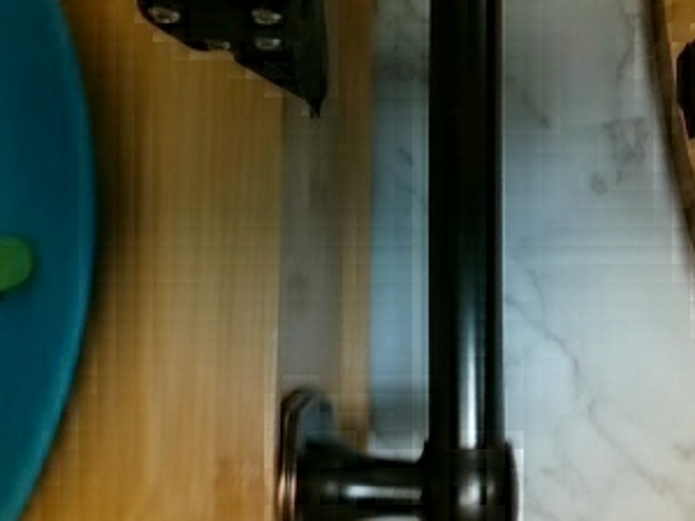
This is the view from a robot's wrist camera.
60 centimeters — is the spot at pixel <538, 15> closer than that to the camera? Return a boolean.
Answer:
True
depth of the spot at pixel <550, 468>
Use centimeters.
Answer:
Roughly 27.5 centimeters
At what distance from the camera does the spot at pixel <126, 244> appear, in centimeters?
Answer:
Roughly 17.4 centimeters
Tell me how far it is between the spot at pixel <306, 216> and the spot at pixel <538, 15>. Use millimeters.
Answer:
Roughly 144 millimeters
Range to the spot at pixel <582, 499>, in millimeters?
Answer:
Roughly 271 millimeters
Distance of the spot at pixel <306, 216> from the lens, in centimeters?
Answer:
Roughly 21.9 centimeters
